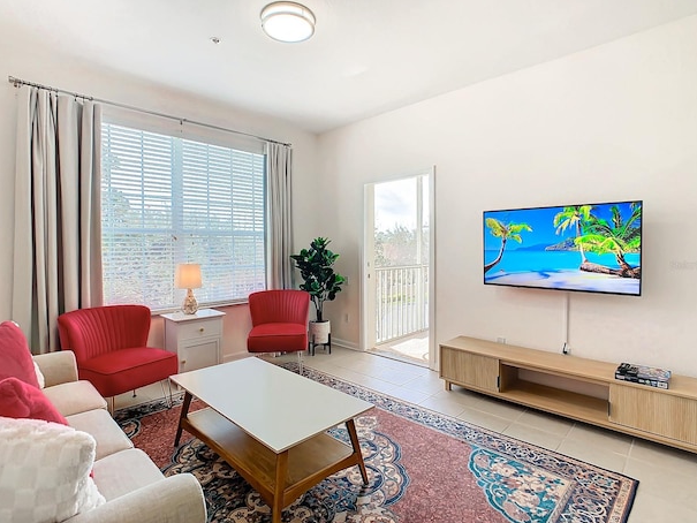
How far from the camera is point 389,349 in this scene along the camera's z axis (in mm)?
4541

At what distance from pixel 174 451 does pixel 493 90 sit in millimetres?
3716

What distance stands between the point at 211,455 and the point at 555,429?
2.30 meters

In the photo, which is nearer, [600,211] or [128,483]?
[128,483]

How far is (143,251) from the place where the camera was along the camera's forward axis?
3.40m

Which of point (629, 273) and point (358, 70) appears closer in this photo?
point (629, 273)

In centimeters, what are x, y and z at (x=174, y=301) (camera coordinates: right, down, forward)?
(-174, 40, 361)

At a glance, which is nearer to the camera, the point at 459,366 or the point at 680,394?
the point at 680,394

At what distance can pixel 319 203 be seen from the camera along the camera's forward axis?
492 cm

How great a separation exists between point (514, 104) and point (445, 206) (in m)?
1.05

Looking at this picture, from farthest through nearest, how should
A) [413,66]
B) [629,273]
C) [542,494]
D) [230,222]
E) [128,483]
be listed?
[230,222] > [413,66] > [629,273] > [542,494] > [128,483]

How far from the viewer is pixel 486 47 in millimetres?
2721

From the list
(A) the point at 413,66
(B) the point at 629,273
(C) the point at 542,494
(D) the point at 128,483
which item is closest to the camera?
(D) the point at 128,483

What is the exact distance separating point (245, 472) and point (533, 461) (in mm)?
1646

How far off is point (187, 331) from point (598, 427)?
10.9ft

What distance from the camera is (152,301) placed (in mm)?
3456

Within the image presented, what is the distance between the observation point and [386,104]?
384 centimetres

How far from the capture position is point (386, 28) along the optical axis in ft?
8.06

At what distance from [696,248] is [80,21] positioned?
4299 millimetres

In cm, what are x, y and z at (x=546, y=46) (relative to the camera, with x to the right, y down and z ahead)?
(146, -159, 272)

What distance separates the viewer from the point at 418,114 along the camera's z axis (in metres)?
3.80

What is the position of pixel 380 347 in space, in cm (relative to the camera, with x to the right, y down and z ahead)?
(41, 109, 463)

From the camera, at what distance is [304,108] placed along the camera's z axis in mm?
3967
